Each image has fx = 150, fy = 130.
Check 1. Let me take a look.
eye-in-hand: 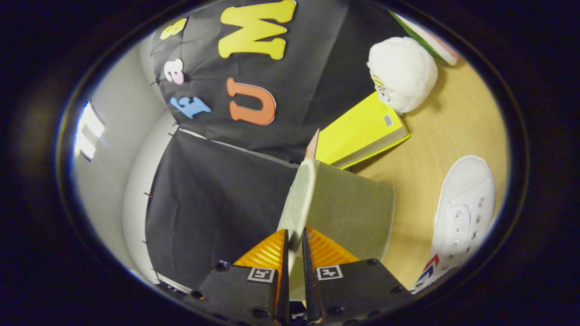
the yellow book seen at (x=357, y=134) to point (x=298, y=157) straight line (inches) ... 25
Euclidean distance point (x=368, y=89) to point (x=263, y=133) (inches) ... 25
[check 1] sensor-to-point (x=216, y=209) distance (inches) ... 35
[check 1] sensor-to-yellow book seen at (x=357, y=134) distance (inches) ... 12
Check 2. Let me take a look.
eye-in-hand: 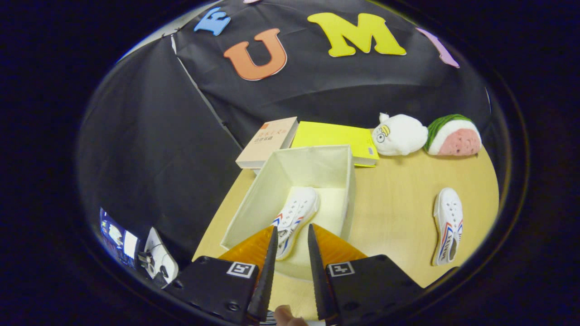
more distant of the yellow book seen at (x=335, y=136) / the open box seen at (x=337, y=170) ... yellow book
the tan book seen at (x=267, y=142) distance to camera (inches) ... 20
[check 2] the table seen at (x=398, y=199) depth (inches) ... 12
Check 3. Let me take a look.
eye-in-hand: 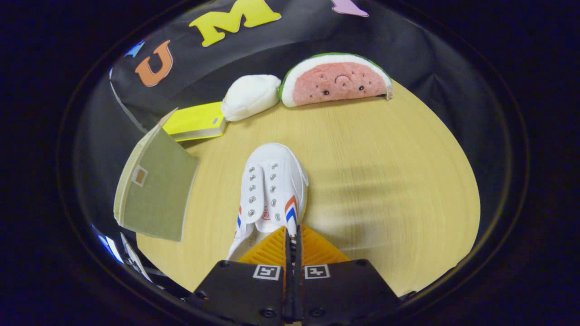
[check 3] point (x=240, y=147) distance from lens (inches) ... 14
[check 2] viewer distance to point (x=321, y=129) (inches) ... 19
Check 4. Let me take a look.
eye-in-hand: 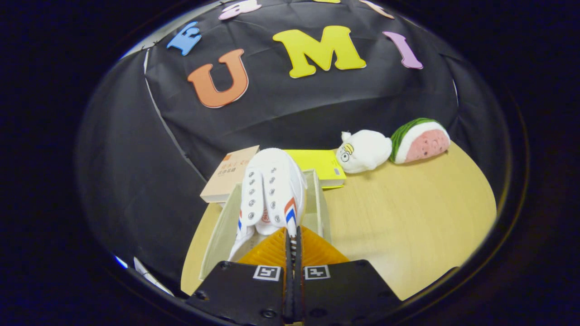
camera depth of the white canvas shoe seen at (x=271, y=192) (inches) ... 6
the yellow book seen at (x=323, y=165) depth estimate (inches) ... 18
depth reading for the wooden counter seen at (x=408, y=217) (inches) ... 10
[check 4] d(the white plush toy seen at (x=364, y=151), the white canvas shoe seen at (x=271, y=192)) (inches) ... 14
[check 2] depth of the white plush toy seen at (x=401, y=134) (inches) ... 13
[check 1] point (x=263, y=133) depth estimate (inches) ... 33
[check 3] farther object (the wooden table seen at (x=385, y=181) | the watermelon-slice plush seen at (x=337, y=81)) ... watermelon-slice plush
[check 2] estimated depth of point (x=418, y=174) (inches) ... 13
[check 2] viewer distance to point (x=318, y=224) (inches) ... 13
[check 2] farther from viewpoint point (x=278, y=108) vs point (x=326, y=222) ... point (x=278, y=108)
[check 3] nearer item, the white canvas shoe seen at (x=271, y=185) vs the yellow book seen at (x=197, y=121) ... white canvas shoe
